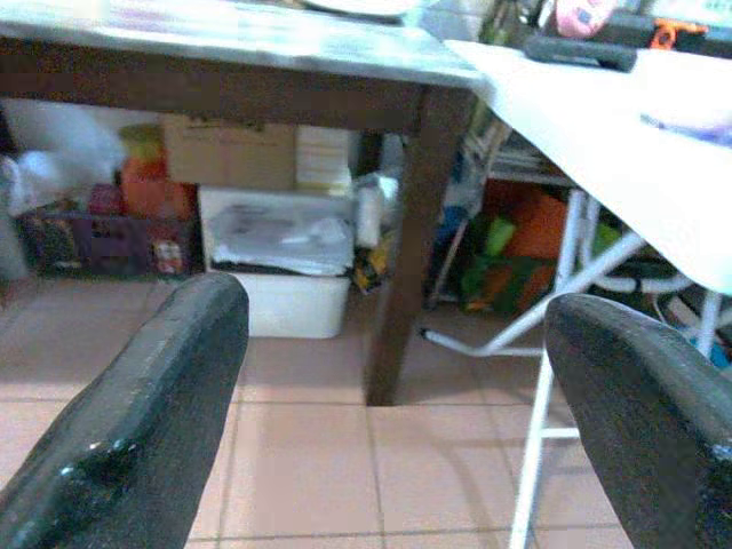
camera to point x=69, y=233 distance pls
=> Roughly 116.6 cm from the viewpoint.
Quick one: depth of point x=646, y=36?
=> Somewhere near 92.2 cm.
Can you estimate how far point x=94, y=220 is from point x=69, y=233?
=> About 8.2 cm.
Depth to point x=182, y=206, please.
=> I'd say 118.2 cm.
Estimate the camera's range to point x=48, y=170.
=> Somewhere near 111.6 cm.
